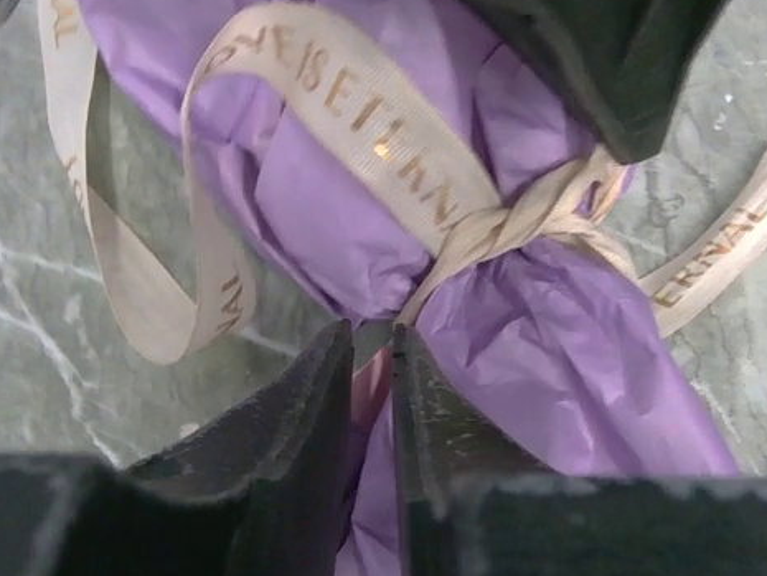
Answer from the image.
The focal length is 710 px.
> How far apart sideways are the gripper tips and the purple paper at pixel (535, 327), and in what direction?
right: 3.8 centimeters
> Is the cream ribbon at pixel (287, 45) found on the right side of the jaws from the camera's view? Reply YES or NO.
NO
> What's the depth of the purple paper in this frame?
16.8 centimeters
